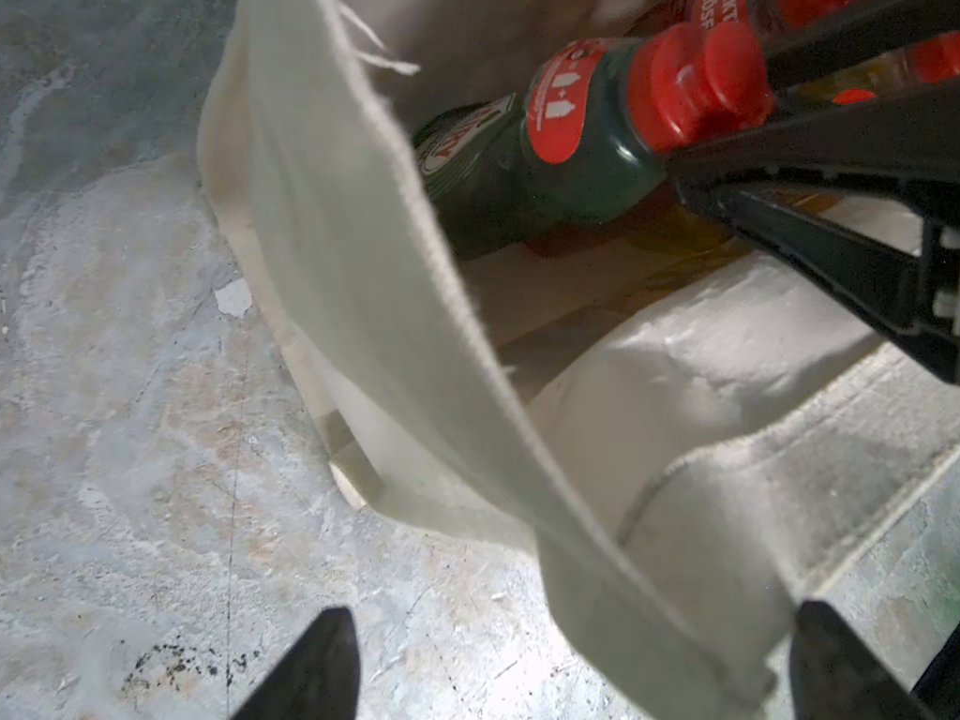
Loading items starting from the right side of the image, is the dark green dish soap bottle at (537, 158) loaded before or after the red cap at (700, 93)?
Answer:
after
Suppose the image is mirrored across its horizontal midline. Is the red cap at (700, 93) then right or left of centre?
Answer:
right
